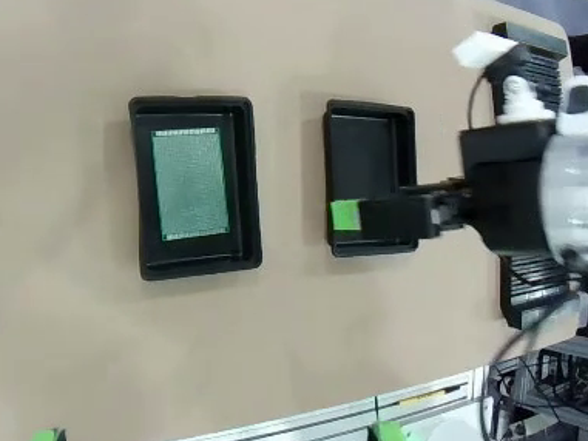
Prompt: Need depth of the surface at (x=141, y=190) from the camera. Give it in centimeters. Answer in a sentence.
Response: It's 56.8 centimetres away.

Prompt: Camera distance of the surface at (x=23, y=185)? Give it in centimeters. Tell me briefly.
Response: 51.4 centimetres from the camera.

Prompt: Could you check if the surface at (x=93, y=312) is closer to the camera than 86 centimetres? Reply YES or NO.
Response: YES

Prompt: Give me the direct distance from the surface at (x=93, y=312) to the surface at (x=243, y=134). Give it in centimeters. Tell me briefly.
Response: About 25.4 centimetres.

Prompt: Which lies at the greater depth: the surface at (x=500, y=244) or the surface at (x=289, y=438)? Answer in a sentence.
Response: The more distant is the surface at (x=289, y=438).

Prompt: How much distance separates the camera from the surface at (x=243, y=134)? Give it in centimeters. Tell me briefly.
Response: Roughly 61.2 centimetres from the viewpoint.

Prompt: Report the depth value at the surface at (x=243, y=269). Give it in centimeters. Tell me briefly.
Response: Roughly 60.3 centimetres.

